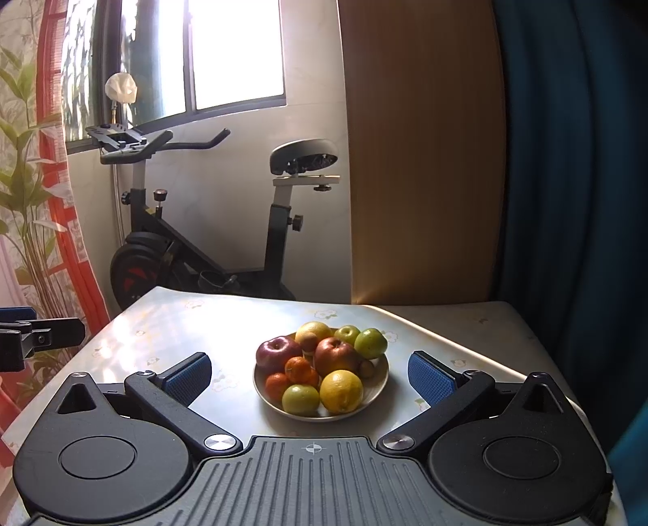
<question>Find the depth of the plate located at <378, 386>. (Unit: centimetres) Return JSON.</question>
<answer>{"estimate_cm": 38.9}</answer>
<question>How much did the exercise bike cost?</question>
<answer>Can't tell from the photo.</answer>
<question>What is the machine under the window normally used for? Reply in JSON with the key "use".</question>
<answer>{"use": "indoor cycling exercise"}</answer>
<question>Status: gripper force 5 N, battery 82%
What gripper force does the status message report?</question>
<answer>The reported gripper force is 5 N.</answer>
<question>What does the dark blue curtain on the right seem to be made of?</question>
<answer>Fabric</answer>
